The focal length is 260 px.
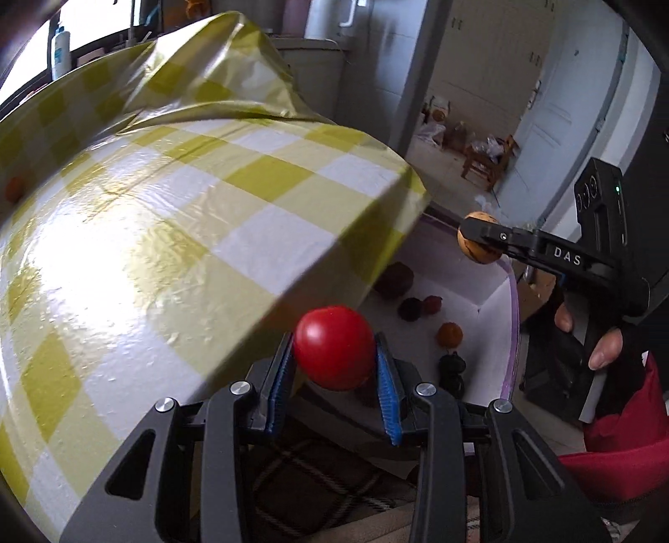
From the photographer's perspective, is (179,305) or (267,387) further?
(179,305)

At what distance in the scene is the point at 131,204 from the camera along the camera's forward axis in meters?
0.153

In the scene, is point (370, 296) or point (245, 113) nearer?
point (245, 113)

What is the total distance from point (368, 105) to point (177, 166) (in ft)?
3.795

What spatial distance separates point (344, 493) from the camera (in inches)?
6.70

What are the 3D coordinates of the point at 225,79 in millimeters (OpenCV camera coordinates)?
(-147, -265, 246)

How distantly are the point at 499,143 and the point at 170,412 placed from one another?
101.59 inches

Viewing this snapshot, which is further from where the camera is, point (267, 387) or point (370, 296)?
point (370, 296)

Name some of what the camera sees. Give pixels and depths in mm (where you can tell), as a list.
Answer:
- wooden chair (487, 161): 1740 mm
- red tomato (333, 347): 96 mm
- white box (494, 293): 388 mm
- checked table (167, 234): 141 mm
- red cushion (619, 451)

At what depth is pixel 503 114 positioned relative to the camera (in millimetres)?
1820

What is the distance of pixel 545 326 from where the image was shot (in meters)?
0.910

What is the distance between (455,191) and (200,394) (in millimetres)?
1942

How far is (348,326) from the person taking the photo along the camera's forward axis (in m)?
0.101

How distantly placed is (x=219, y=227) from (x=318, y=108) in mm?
1143

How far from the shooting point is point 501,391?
0.217 metres

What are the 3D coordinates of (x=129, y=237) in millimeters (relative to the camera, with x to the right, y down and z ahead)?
(-141, -27, 134)

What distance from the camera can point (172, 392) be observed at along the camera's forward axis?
0.088 m

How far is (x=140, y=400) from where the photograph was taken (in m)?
0.081
